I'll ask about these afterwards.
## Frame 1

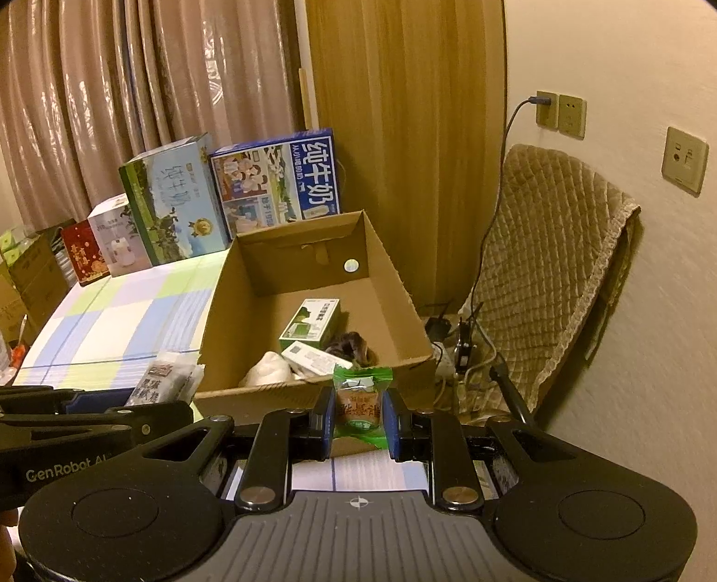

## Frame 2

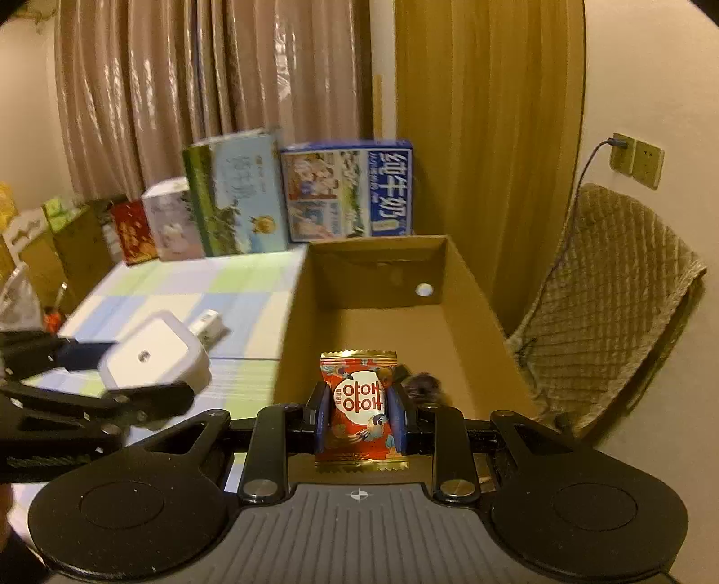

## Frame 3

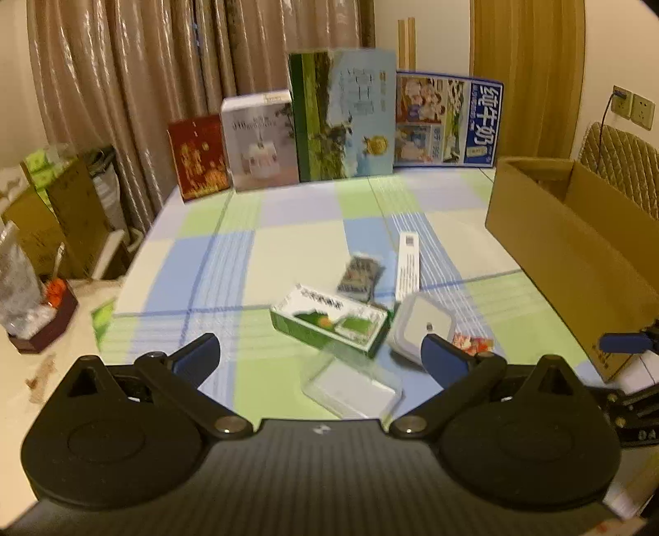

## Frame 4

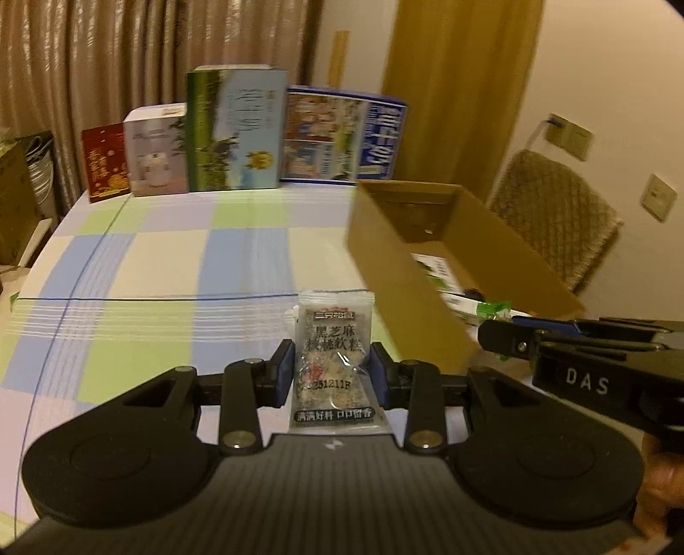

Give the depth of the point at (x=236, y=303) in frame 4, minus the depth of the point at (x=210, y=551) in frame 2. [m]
0.396 m
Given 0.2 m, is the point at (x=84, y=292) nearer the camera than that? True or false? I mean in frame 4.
false
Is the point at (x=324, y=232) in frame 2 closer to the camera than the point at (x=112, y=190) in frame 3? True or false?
true
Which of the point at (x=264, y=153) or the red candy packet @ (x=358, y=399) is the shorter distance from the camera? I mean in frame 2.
the red candy packet @ (x=358, y=399)
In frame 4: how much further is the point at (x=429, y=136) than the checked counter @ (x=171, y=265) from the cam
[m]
approximately 0.372 m
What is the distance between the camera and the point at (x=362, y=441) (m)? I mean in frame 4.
approximately 0.061 m
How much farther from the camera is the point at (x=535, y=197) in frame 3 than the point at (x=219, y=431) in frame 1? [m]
0.258 m
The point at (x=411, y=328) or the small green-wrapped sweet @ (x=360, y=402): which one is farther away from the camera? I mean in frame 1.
the point at (x=411, y=328)
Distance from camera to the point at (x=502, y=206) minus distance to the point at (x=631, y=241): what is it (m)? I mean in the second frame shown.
approximately 0.299 m
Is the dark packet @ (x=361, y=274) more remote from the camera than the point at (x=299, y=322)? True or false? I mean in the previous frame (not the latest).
true
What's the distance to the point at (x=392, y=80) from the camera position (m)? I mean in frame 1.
approximately 0.727 m
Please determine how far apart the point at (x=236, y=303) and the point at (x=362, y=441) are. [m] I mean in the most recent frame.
approximately 0.401 m
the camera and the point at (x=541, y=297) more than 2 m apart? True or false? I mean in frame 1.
false
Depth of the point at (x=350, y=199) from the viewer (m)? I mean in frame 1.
approximately 0.886 m
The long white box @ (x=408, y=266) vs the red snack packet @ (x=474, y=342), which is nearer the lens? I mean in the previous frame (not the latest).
the red snack packet
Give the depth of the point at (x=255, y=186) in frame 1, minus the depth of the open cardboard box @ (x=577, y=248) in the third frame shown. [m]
0.469 m
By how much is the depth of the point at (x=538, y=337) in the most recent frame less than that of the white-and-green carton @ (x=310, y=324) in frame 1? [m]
0.338 m
